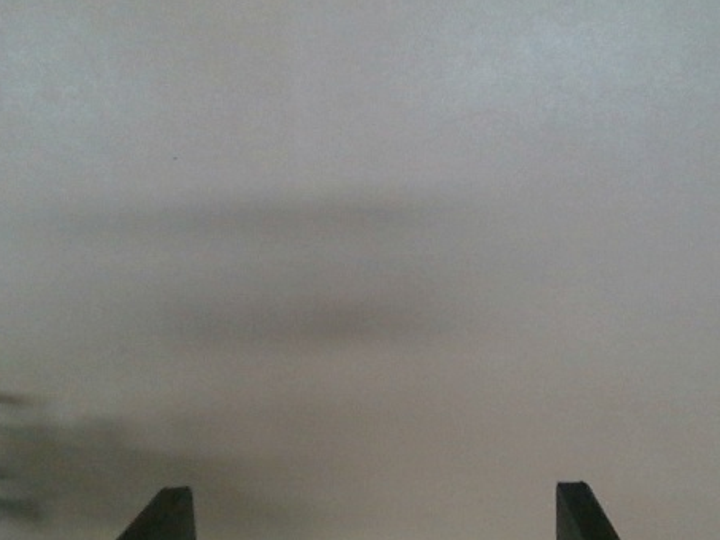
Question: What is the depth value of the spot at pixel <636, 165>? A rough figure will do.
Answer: 52 cm.

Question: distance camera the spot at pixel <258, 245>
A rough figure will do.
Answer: 59 cm.

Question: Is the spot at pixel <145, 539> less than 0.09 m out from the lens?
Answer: No.

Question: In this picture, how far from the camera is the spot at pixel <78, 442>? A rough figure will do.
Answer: 67 cm.

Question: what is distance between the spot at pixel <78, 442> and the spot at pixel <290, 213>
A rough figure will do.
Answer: 34 cm.

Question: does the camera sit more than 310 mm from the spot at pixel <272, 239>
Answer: Yes.

